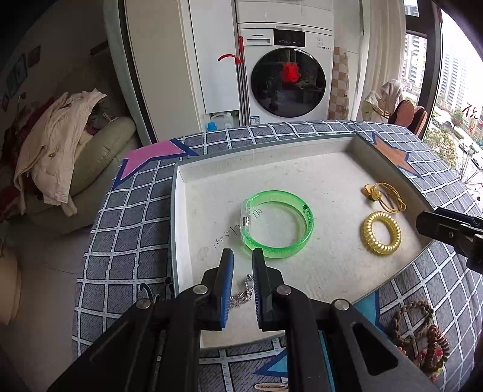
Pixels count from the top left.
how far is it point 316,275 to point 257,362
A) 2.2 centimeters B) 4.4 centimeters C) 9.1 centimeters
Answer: C)
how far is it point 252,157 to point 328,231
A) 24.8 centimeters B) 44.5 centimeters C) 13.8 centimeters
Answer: C)
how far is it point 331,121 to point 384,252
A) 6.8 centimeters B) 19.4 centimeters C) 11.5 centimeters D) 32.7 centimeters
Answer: D)
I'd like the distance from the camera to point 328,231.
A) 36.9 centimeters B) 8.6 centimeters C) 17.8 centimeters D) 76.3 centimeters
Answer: C)
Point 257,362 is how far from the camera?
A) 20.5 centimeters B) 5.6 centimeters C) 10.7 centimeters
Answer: C)
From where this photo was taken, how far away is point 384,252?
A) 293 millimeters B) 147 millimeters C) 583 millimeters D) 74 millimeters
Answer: B)
